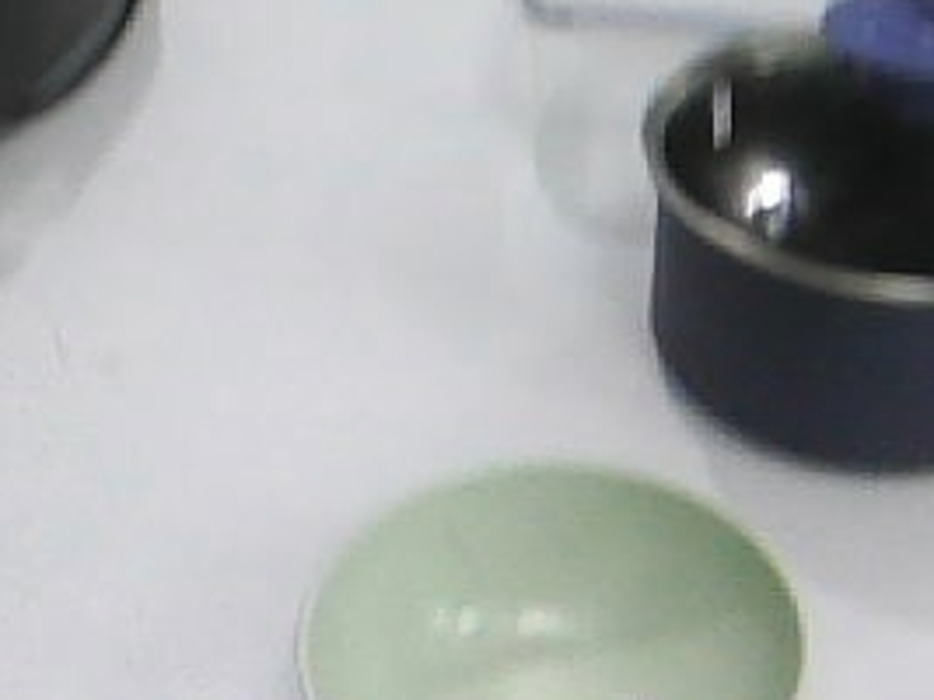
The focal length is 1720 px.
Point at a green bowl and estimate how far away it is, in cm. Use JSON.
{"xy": [543, 610], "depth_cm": 54.1}
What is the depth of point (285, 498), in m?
0.573
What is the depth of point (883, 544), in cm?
57.6
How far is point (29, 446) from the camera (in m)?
0.583
